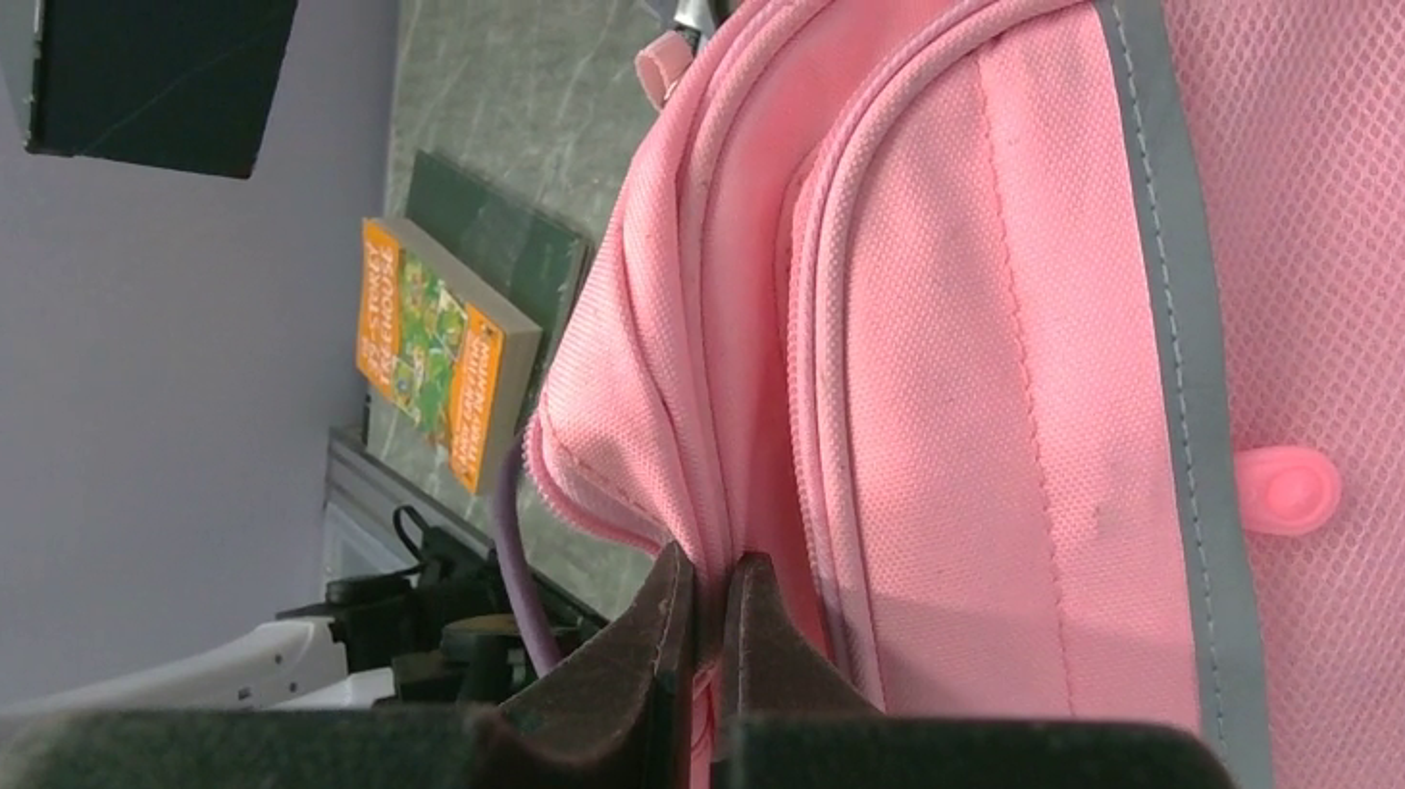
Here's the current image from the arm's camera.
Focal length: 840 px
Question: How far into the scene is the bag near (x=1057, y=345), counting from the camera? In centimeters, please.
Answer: Looks like 13.5 cm.

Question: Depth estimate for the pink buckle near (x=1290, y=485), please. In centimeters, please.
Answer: Estimated at 13.4 cm.

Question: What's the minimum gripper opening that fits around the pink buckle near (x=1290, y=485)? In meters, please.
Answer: 0.016 m or so.

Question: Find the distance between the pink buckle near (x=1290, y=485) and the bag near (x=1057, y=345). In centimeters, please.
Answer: roughly 4.4 cm

